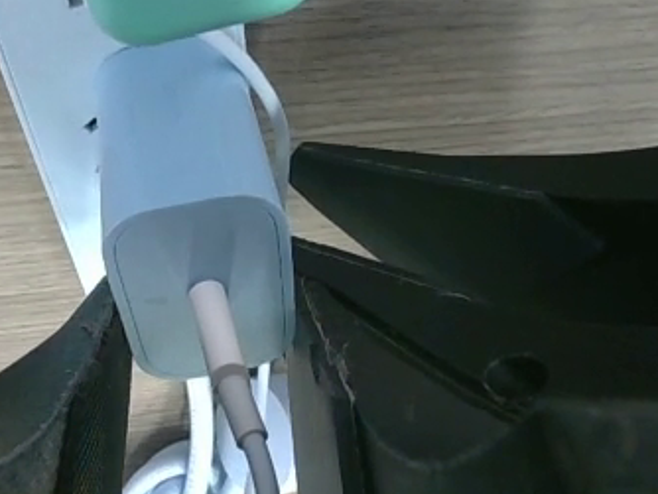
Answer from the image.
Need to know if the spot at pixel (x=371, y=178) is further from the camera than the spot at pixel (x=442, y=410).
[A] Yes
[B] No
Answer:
[A]
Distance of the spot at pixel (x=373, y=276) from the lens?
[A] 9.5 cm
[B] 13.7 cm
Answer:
[B]
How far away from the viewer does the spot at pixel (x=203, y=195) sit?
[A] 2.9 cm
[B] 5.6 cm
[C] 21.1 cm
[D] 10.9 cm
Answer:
[D]
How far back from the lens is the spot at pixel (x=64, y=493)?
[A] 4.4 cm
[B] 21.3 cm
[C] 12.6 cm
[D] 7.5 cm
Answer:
[D]
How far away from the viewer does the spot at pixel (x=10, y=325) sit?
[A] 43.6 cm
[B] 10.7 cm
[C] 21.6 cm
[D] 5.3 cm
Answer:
[C]
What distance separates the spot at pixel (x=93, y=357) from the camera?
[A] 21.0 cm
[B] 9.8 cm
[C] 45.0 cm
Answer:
[B]
